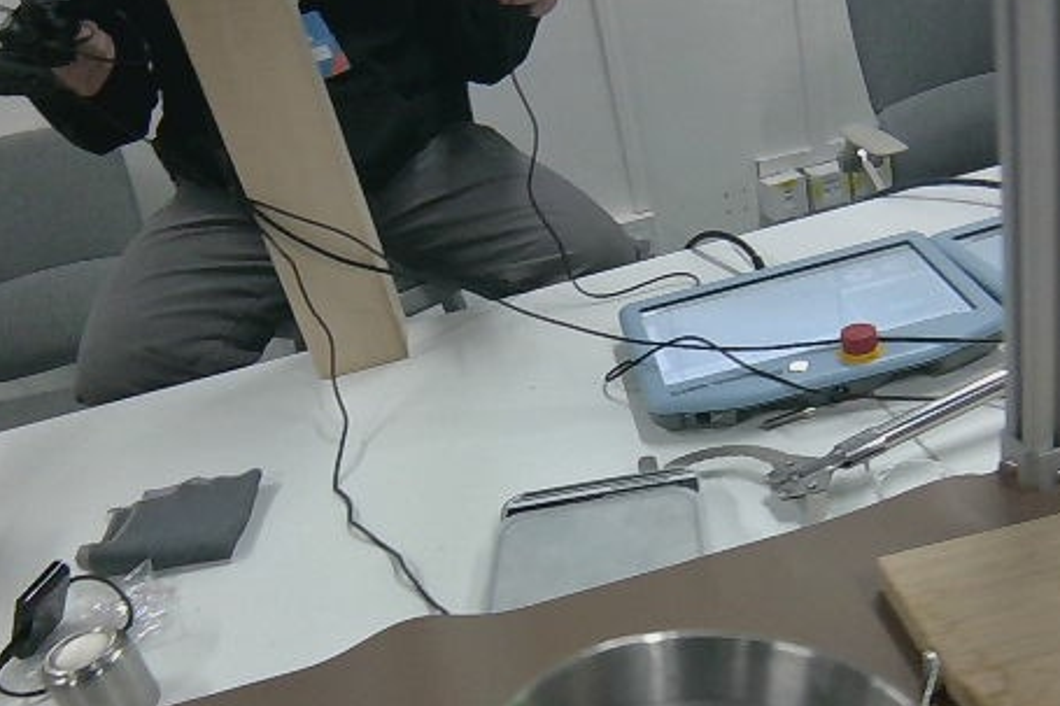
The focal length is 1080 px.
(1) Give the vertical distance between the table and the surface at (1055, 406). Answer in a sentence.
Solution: Measured up from the table, the surface at (1055, 406) is at 4.4 centimetres.
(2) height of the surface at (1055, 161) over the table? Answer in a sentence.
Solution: The surface at (1055, 161) is 16.4 centimetres above the table.
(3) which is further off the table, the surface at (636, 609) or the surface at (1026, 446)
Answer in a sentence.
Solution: Of the surface at (636, 609) and the surface at (1026, 446), the surface at (1026, 446) is higher.
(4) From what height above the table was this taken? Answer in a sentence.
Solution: The camera is 32.9 centimetres above the table.
